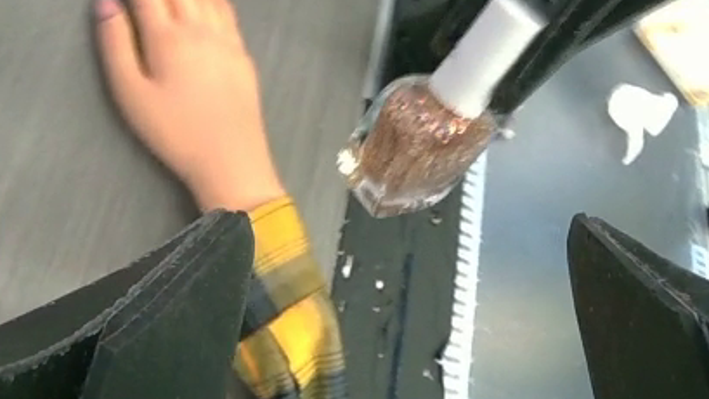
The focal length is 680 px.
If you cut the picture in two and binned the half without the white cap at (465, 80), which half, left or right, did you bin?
left
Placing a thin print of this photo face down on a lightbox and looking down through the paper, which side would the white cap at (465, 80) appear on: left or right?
left
